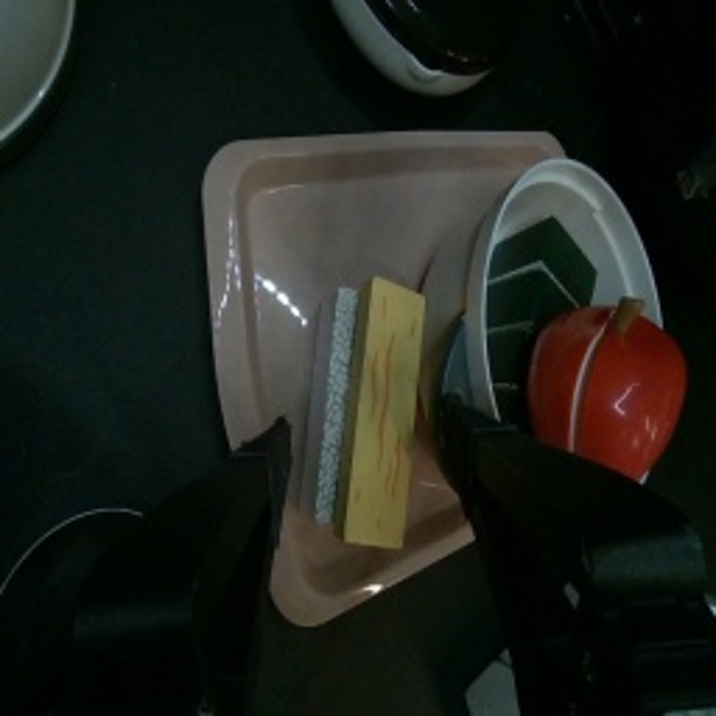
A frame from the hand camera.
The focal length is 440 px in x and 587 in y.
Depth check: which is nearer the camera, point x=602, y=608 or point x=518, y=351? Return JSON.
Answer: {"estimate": "point x=602, y=608"}
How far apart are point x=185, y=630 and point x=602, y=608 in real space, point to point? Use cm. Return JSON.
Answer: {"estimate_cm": 6.7}
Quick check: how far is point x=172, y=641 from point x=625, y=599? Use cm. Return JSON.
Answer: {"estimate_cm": 7.3}
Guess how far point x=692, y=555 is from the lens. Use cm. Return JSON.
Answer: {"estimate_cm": 7.2}
